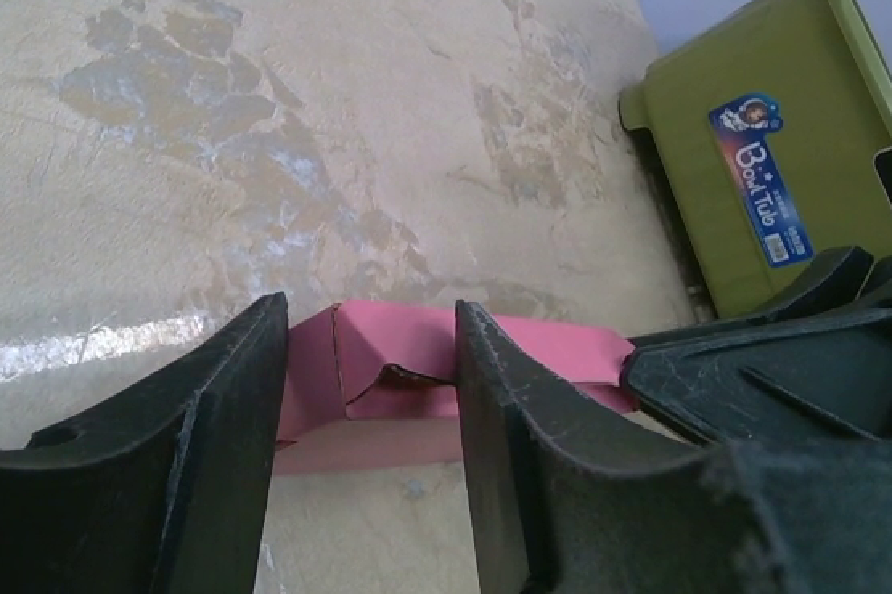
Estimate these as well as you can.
remaining TCP advance to the blue sticker seen at (743, 122)?
A: 13.4 cm
B: 6.9 cm
C: 26.0 cm

C: 26.0 cm

from the fingertips, is the pink paper box seen at (368, 403) under 3 cm away
A: No
B: Yes

B: Yes

Is the blue sticker seen at (743, 122) on the gripper's right or left side?
A: left
B: right

B: right

